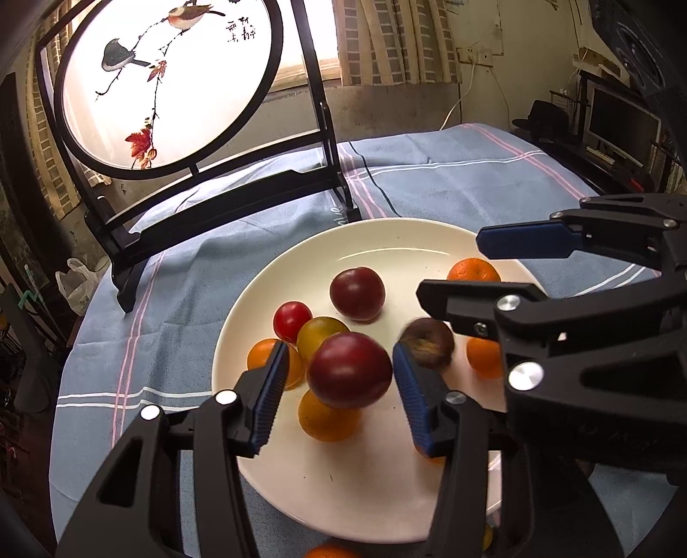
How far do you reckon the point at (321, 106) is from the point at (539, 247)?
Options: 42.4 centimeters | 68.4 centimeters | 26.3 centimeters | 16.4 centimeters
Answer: 26.3 centimeters
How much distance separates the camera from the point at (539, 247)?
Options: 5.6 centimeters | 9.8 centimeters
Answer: 9.8 centimeters
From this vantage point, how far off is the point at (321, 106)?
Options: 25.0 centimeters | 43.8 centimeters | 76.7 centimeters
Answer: 25.0 centimeters
